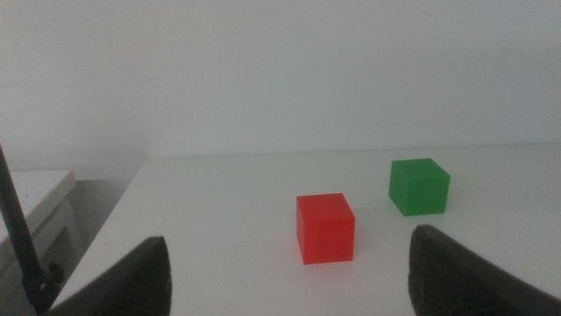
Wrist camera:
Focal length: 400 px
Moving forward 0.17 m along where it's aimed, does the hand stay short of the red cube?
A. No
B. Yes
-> B
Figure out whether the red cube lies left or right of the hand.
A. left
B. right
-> B
